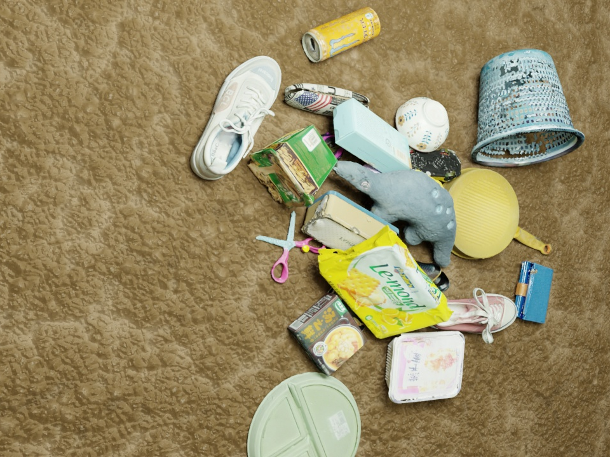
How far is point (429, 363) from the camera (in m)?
1.140
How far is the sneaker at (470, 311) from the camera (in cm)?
122.9
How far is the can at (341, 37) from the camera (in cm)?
107.5
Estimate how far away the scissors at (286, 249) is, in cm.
105.2
